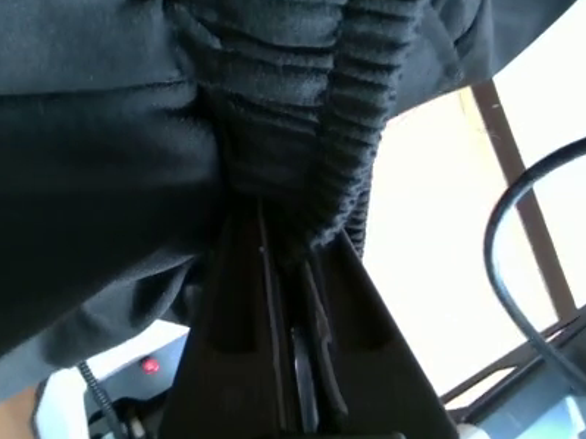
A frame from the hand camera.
depth reading for the spot at pixel (517, 430) ... 1.2 feet
depth reading for the spot at pixel (580, 107) ... 4.6 feet
the spot at pixel (118, 405) depth from viewpoint ... 2.9 feet
range the spot at pixel (118, 405) to the spot at pixel (445, 254) ... 3.5 feet
depth reading for the spot at pixel (401, 207) ... 4.8 feet
depth reading for the spot at pixel (445, 254) ... 5.0 feet
Euclidean distance the spot at pixel (517, 430) to the spot at pixel (580, 107) ... 4.3 feet
